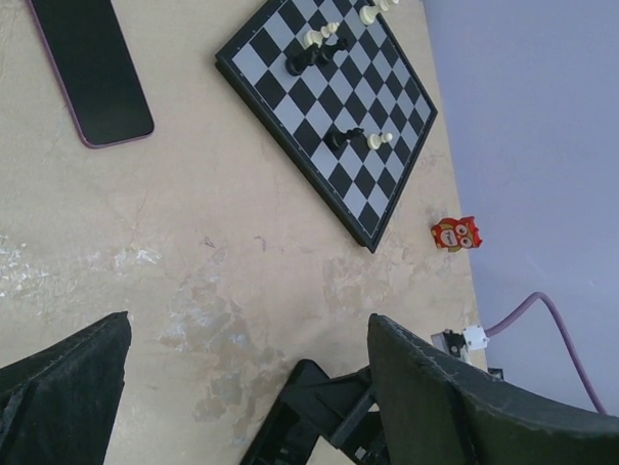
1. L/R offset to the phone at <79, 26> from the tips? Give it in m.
0.158 m left
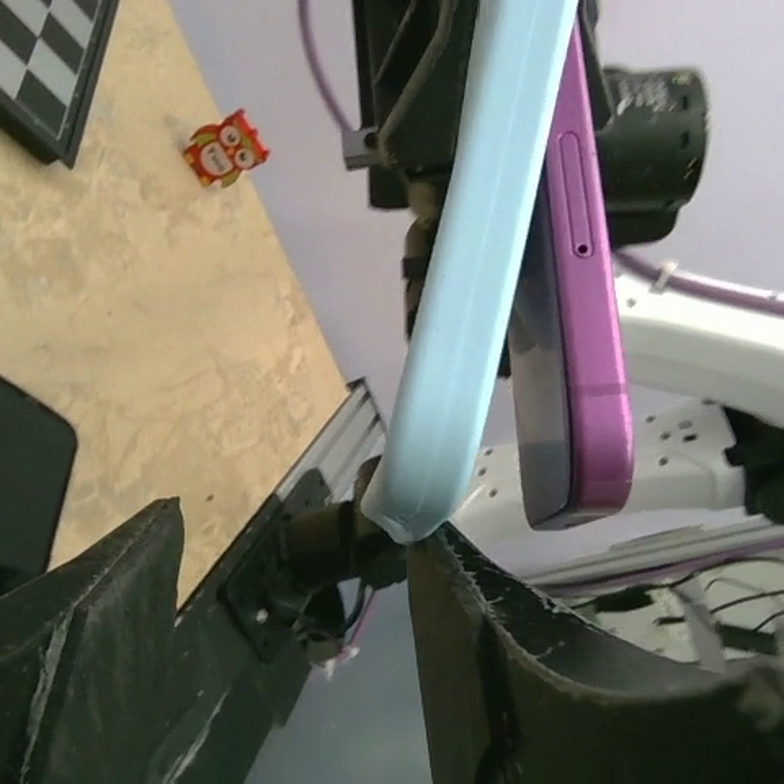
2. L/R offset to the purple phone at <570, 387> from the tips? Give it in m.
0.040 m right
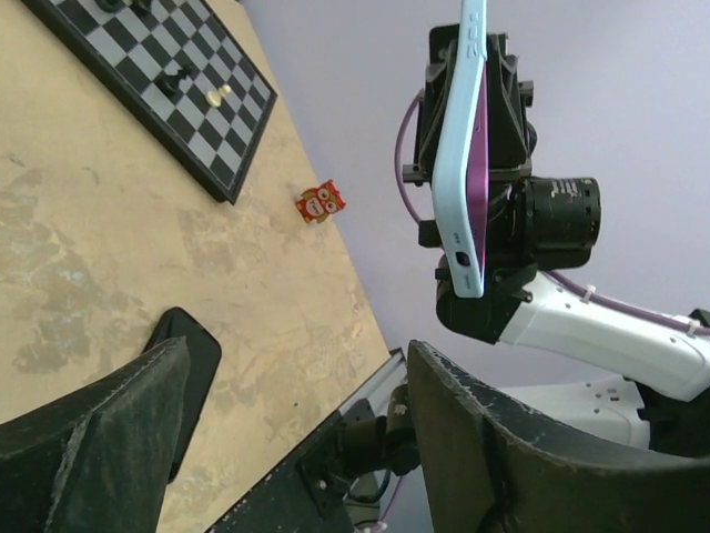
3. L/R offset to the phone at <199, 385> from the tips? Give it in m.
0.107 m left
